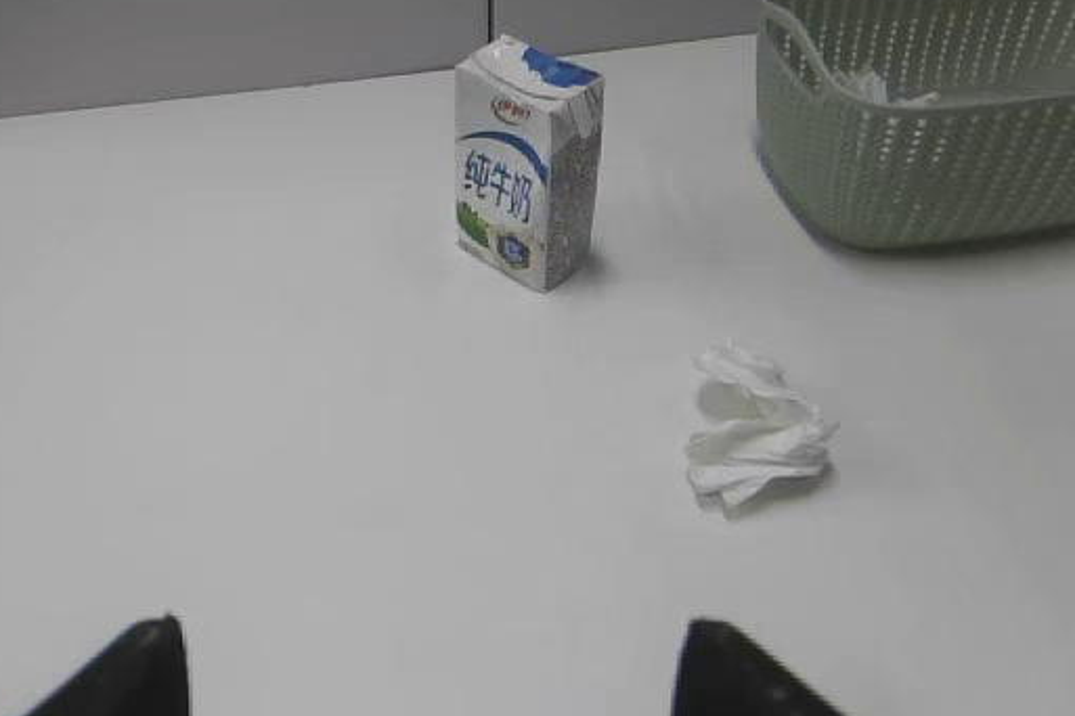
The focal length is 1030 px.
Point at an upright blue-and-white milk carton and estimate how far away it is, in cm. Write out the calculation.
Position in the image: (527, 164)
Opposite edges: (517, 279), (532, 48)
Span in pixels = sqrt((532 - 517)^2 + (279 - 48)^2) = 231 px
Real span: about 10.9 cm
Depth = focal length * real span / span in pixels = 1030 * 10.9 / 231 = 48.6 cm
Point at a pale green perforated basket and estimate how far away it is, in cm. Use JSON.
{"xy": [929, 141], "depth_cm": 45.9}
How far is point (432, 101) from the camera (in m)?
0.65
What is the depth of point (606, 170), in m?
0.59
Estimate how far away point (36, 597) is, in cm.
40.8
